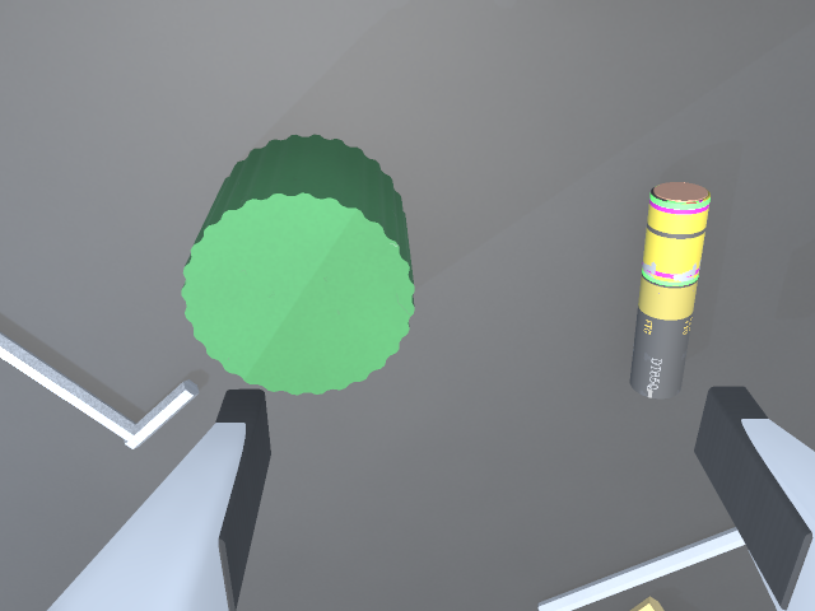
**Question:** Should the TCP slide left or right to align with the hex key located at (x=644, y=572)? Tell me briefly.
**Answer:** Right!

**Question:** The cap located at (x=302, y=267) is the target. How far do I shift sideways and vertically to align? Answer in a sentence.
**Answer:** I'd say 3.1 cm left and 3.7 cm up.

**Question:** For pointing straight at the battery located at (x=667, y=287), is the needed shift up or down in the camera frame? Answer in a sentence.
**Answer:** Head up to aim at the battery located at (x=667, y=287).

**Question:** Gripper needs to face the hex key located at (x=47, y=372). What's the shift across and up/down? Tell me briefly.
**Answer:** 8.8 cm left and 0.2 cm up.

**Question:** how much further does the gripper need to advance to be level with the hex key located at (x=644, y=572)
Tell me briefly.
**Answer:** Approximately 2.1 cm.

